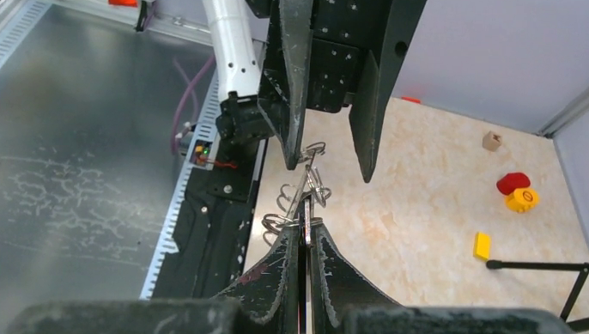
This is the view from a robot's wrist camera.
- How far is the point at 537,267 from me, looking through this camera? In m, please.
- ~0.587 m
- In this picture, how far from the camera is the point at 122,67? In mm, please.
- ~728 mm
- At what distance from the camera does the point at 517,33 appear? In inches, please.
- ~29.4 in
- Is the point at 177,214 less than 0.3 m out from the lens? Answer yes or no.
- no
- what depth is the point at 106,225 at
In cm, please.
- ~55.9 cm
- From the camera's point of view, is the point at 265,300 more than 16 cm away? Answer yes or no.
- no
